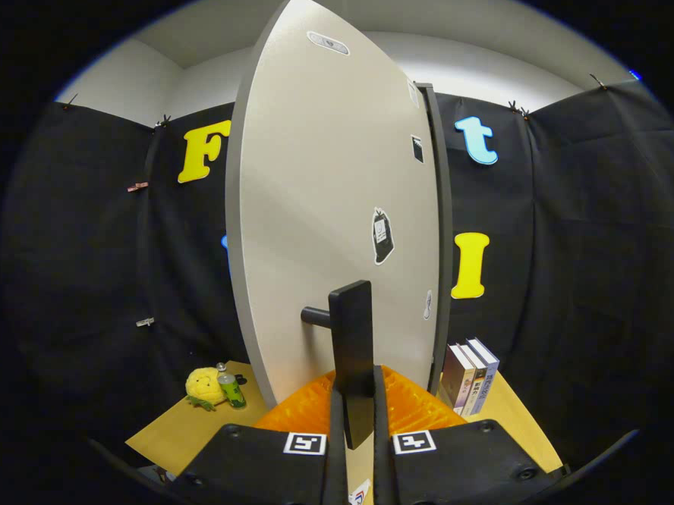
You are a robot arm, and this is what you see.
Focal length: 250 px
**Estimate how far from the lens the plush toy at <203, 387> is.
A. 0.604 metres
B. 0.962 metres
C. 1.534 metres
D. 2.445 metres**
A. 0.604 metres

**Estimate, in the real 3D scene, the distance from the spot at pixel <445, 132> to the plush toy at <203, 387>.
A. 5.610 metres
B. 2.797 metres
C. 1.395 metres**
C. 1.395 metres

**depth from camera for the spot at pixel <558, 315>
A. 0.396 metres
B. 0.685 metres
C. 0.229 metres
D. 0.133 metres**
B. 0.685 metres

**Roughly how far is the spot at pixel <195, 251> from the spot at pixel <472, 241> in the actual scene?
A. 0.642 metres
B. 0.362 metres
C. 2.025 metres
D. 1.141 metres**
D. 1.141 metres

**How far is the spot at pixel <178, 132> from me, looking through this camera?
A. 1.815 metres
B. 0.234 metres
C. 0.917 metres
D. 0.463 metres**
C. 0.917 metres

**Depth reading at the spot at pixel <206, 382>?
A. 0.623 metres
B. 0.889 metres**
A. 0.623 metres

**Where along the depth axis is the spot at pixel <445, 132>, counting from the camera?
A. 0.580 metres
B. 0.841 metres**
B. 0.841 metres

